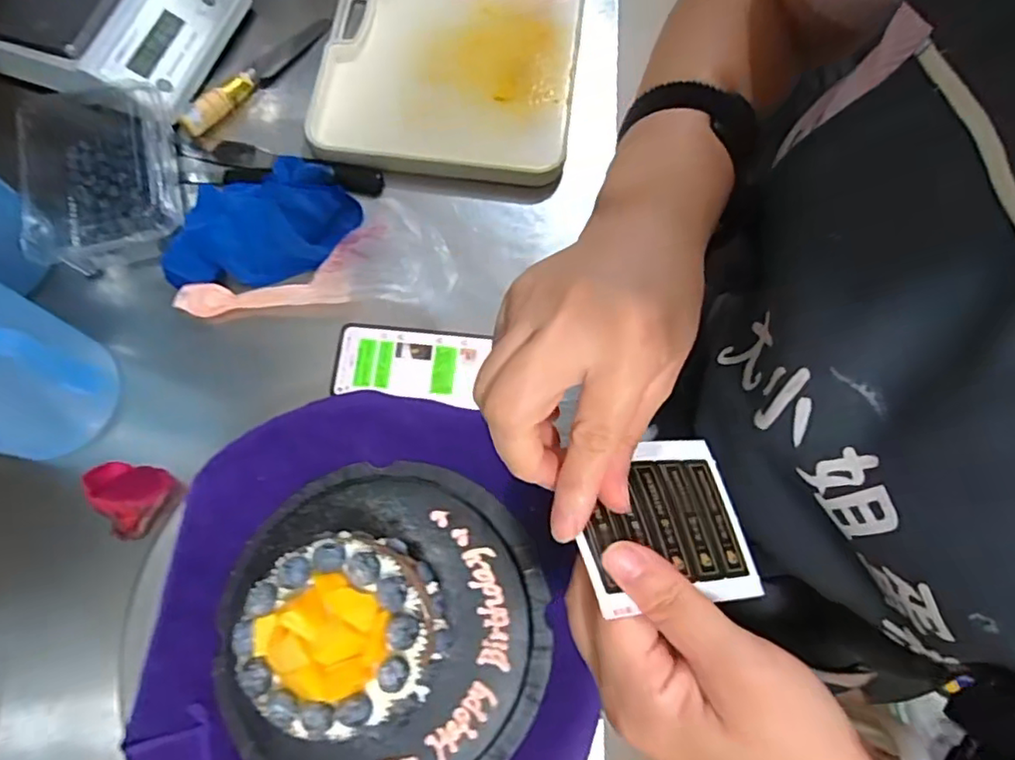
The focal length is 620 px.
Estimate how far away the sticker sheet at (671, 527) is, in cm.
25.1
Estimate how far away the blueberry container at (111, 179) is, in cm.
58.7
